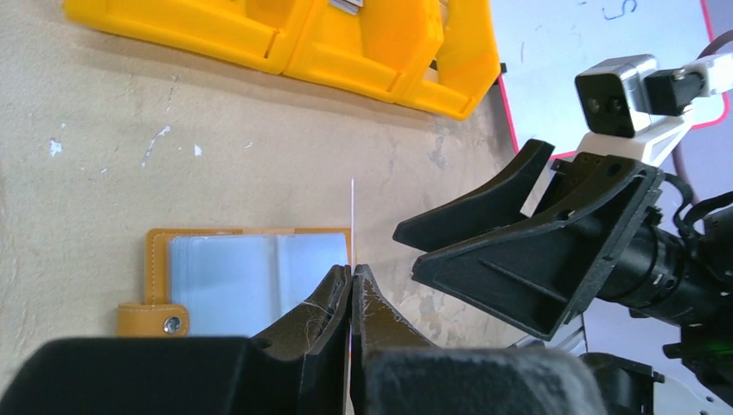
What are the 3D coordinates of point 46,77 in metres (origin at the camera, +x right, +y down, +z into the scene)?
(-0.168, -0.069, 0.189)

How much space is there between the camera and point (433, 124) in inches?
17.03

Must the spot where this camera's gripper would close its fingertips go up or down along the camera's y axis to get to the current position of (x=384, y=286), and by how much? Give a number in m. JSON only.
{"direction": "down", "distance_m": 0.044}

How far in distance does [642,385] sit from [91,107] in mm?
513

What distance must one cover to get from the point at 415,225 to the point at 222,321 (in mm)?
134

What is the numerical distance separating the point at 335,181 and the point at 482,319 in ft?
0.877

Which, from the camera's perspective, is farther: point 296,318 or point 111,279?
point 111,279

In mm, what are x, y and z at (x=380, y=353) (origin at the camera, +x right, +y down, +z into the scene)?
(1, 13, 33)

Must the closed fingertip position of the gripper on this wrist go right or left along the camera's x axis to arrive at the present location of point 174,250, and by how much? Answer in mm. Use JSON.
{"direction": "left", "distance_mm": 104}

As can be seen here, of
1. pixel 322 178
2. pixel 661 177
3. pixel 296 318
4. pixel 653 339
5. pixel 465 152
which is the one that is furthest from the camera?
pixel 653 339

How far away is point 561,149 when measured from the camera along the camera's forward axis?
50.4cm

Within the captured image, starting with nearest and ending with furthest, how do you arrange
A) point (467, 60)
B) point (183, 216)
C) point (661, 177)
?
point (661, 177) < point (183, 216) < point (467, 60)

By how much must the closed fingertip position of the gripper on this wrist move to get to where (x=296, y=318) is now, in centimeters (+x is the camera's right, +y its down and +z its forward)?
(-1.0, 0.1, -6.0)

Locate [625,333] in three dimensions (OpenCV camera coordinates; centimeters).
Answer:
(43.3, 20.9, 62.9)

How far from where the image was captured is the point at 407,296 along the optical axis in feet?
1.191

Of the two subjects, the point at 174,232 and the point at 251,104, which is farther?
the point at 251,104

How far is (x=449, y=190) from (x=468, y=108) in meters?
0.095

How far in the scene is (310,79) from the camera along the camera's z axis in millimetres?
281

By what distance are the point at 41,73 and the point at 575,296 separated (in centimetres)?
29.6

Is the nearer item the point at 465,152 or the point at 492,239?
the point at 492,239

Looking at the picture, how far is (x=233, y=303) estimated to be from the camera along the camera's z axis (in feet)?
0.753

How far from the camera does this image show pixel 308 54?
0.259 m

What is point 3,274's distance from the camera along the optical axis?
0.169 m

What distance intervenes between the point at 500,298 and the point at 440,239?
61 millimetres

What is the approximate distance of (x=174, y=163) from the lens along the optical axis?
0.746ft

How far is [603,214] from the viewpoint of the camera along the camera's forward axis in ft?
0.616

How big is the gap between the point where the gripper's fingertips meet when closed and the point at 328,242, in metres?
0.147
